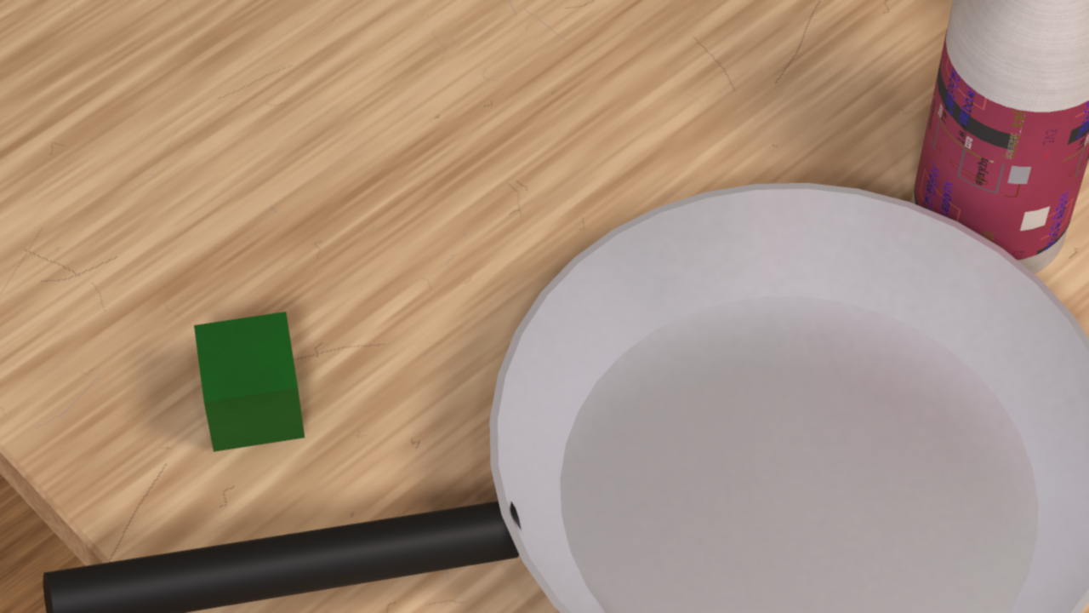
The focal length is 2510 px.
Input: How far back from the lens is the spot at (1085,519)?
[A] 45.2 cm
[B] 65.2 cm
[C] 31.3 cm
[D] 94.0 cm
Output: [D]
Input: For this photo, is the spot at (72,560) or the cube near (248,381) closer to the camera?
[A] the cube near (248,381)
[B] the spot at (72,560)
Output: [A]
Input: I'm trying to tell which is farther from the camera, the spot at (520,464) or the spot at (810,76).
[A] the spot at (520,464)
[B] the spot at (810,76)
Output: [B]
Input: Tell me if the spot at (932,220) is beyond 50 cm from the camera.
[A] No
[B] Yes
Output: [B]
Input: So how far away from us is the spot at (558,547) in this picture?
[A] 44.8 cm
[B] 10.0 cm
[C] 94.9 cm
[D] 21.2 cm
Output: [C]
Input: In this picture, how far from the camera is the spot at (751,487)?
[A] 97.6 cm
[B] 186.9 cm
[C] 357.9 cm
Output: [A]
